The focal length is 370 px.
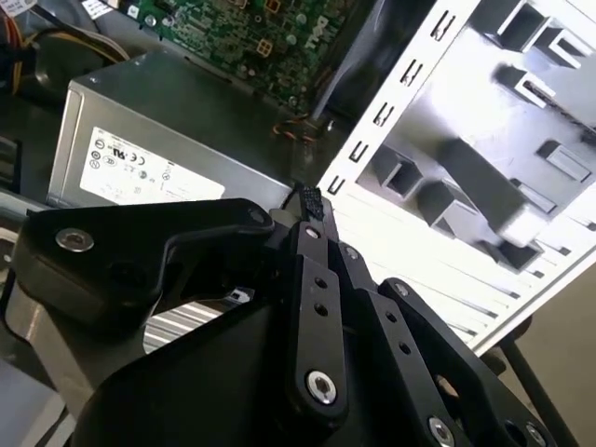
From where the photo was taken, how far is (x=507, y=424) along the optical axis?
0.259ft

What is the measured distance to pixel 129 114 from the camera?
0.196 metres

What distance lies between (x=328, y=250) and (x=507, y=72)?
0.299 meters

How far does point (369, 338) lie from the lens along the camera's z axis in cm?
8.8

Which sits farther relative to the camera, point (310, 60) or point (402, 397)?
point (310, 60)

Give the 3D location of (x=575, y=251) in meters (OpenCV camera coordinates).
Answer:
(0.332, 0.035, 0.434)

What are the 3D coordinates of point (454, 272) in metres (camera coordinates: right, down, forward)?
(0.194, 0.061, 0.452)

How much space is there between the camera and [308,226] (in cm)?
12.5

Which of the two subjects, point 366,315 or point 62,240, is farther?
point 366,315

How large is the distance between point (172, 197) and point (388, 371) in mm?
181

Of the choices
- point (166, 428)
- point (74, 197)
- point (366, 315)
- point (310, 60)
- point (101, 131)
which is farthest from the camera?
point (310, 60)

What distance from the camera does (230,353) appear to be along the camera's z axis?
6.9 cm

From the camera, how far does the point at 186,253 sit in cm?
9.0

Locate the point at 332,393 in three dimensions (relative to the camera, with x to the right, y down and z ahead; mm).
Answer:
(6, 29, 63)

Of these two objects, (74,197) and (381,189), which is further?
(381,189)

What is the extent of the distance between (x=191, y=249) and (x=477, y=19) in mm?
323

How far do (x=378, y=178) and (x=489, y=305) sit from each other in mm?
266

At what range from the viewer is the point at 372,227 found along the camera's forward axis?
1.369ft

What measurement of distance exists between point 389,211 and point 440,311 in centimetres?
17.6

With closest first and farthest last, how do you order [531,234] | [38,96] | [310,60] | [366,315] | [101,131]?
[366,315]
[101,131]
[531,234]
[310,60]
[38,96]

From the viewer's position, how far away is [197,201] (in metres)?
0.103

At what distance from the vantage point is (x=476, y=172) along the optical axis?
0.310 meters

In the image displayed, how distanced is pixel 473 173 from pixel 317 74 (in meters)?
0.158
